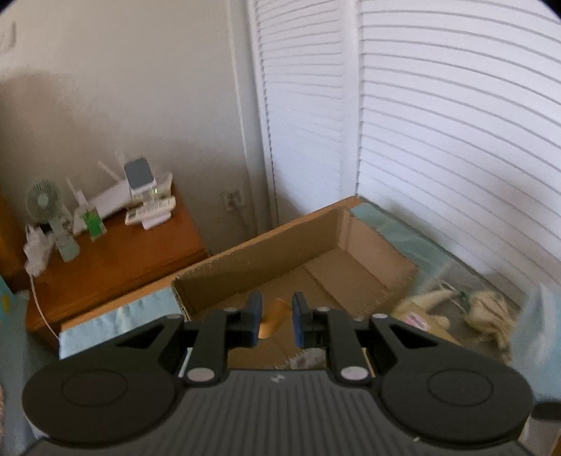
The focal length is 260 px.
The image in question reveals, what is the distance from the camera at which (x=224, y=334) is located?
0.082 m

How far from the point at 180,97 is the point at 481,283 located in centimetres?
87.0

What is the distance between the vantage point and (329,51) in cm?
43.2

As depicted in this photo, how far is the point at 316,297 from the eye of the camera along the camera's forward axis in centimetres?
30.7

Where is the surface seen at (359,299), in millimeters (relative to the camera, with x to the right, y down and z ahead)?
(99, 76, 298)

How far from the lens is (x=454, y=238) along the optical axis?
34.2 centimetres

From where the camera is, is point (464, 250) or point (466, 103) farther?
point (464, 250)

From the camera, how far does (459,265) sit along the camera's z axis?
0.318 metres

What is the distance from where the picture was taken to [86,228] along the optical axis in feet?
1.908

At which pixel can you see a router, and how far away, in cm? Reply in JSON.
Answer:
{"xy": [109, 203], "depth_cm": 61.8}

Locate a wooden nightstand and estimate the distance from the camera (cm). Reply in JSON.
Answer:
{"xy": [116, 260], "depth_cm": 48.9}

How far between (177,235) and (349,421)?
549 mm

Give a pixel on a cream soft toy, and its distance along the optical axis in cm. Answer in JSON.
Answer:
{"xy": [487, 314], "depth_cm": 21.2}

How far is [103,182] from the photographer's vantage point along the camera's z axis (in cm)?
68.2

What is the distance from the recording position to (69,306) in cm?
39.2

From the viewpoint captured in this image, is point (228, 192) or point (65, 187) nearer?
point (65, 187)

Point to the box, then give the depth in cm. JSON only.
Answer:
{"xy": [281, 260], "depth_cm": 32.4}

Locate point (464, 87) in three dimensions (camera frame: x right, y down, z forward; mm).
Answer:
(239, -189, 230)

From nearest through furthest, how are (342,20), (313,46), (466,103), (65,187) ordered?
(466,103) → (342,20) → (313,46) → (65,187)

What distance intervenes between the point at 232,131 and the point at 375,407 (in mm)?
901

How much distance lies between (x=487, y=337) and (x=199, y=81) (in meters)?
0.911

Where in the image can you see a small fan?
(44, 202)
